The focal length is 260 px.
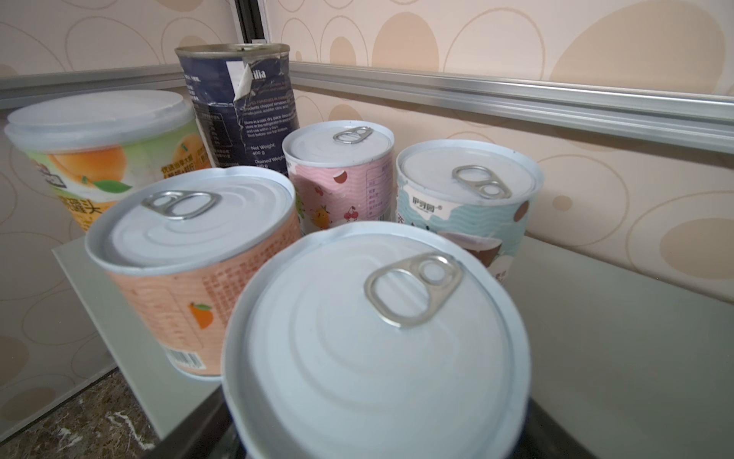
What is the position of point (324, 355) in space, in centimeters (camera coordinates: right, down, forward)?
(-1.0, 2.9, 6.2)

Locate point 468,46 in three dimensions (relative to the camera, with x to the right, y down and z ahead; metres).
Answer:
(0.109, -0.182, 0.277)

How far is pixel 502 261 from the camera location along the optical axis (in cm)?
13.5

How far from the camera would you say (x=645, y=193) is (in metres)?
0.24

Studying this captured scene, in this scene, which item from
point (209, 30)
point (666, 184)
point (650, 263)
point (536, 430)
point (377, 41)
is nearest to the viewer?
point (536, 430)

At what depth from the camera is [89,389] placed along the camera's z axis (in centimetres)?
44.5

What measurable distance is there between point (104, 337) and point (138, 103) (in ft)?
0.38

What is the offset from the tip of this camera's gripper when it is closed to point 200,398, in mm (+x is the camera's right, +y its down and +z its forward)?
(-69, 17, 13)

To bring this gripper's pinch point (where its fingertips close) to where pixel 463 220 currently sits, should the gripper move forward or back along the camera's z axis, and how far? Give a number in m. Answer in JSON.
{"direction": "forward", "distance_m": 0.023}

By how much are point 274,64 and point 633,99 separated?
0.873 ft

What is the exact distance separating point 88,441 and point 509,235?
0.63 meters

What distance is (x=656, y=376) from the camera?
4.45 inches

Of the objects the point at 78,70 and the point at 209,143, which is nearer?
the point at 209,143

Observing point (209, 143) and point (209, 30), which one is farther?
point (209, 30)

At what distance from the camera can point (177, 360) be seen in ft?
0.36

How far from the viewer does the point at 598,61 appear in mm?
218

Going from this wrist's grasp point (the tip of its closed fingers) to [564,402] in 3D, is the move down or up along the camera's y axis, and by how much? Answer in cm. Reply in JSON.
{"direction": "down", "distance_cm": 1.7}

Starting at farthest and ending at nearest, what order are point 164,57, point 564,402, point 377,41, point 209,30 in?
point 209,30
point 164,57
point 377,41
point 564,402

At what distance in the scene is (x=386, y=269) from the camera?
0.266ft

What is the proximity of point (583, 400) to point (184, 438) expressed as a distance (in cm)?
14.2

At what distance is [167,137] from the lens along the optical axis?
0.430 ft

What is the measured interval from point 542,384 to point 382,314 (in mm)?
93

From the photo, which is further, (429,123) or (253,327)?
(429,123)

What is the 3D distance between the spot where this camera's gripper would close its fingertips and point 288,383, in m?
0.04

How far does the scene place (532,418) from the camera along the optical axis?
6.4 centimetres

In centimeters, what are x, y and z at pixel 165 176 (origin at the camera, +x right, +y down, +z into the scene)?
(-10.7, -2.5, 13.5)

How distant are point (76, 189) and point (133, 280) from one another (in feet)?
0.27
